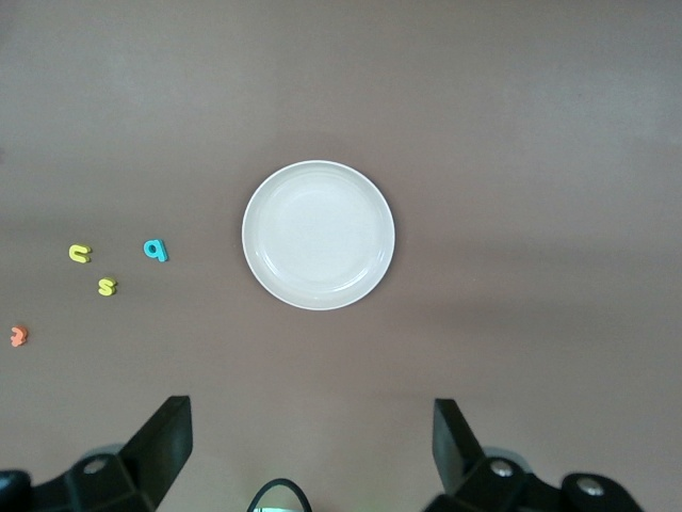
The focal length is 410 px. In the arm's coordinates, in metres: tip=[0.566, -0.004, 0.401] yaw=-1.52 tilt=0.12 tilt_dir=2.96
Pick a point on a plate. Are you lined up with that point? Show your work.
Plate: at (318, 229)
Spot straight below the gripper: (341, 232)
Offset right in the picture ~ -0.031 m
Offset up in the picture ~ 0.004 m
Picture right, in the arm's axes = (cos(yaw), sin(yaw)) = (cos(-1.52), sin(-1.52)) = (0.051, -0.999)
Picture up, in the arm's axes = (-sin(yaw), cos(yaw)) = (0.999, 0.051)
Move = offset right * picture right + offset up * picture up = -0.031 * (0.051, -0.999) + 0.004 * (0.999, 0.051) = (0.002, 0.031) m
Goal = tip + move = (0.566, -0.004) + (0.002, 0.031) = (0.568, 0.027) m
Distance to move = sqrt(0.002**2 + 0.031**2) = 0.031 m
Lined up (within 0.02 m)? 0.031 >= 0.02, so no
